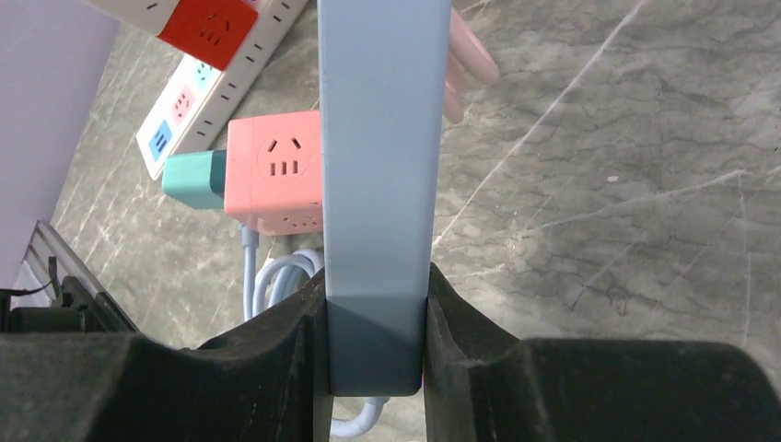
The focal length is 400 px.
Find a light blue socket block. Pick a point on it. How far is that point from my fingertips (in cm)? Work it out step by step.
Where the fingertips would meet: pixel (382, 269), depth ≈ 14.9 cm
Light blue socket block: pixel (383, 37), depth ≈ 8.1 cm
Ahead = object depth − fingertip depth = 8.1 − 14.9 = -6.8 cm
Right of the fingertips ≈ 0.3 cm
Down from the fingertips ≈ -5.5 cm
Total distance = √(ahead² + right² + down²) = √((-6.8)² + 0.3² + (-5.5)²) = 8.8 cm
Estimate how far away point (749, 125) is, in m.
0.162
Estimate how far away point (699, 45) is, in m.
0.177
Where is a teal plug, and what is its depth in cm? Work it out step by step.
Location: (193, 170)
Edge pixels: (162, 179), (225, 179)
Size in pixels = 225 − 162 = 63 px
True size ≈ 3.7 cm
Depth = focal length × true size / size in pixels = 400 × 3.7 / 63 = 23.5 cm
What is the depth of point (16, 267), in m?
0.618
